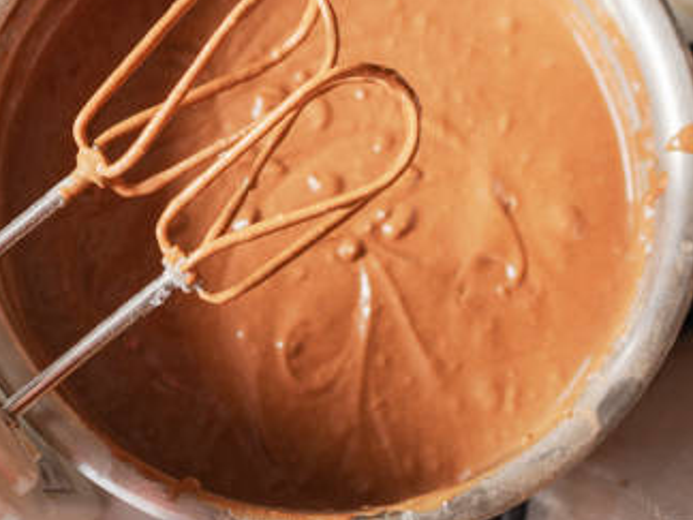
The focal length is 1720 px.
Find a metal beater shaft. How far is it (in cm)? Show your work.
Location: (97, 339)
Endpoints: (5, 411), (182, 274)
Span in the image = sqrt((182 - 5)^2 + (411 - 274)^2) = 224 px
True span: about 4.9 cm
Distance from the camera = focal length * true span / span in the image = 1720 * 4.9 / 224 = 37.6 cm
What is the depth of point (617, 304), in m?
0.424
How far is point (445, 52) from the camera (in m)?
0.431
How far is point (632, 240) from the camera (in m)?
0.429
